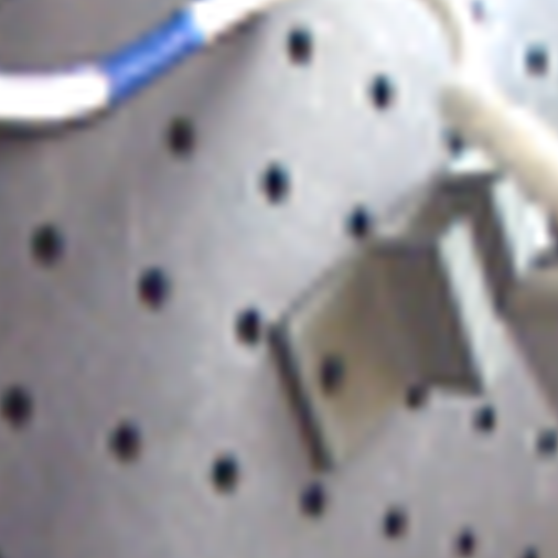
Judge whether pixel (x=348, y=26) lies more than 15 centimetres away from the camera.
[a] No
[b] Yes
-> b
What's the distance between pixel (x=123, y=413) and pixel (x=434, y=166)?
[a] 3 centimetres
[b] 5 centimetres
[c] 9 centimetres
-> c
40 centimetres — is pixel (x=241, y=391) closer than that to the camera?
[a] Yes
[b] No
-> a
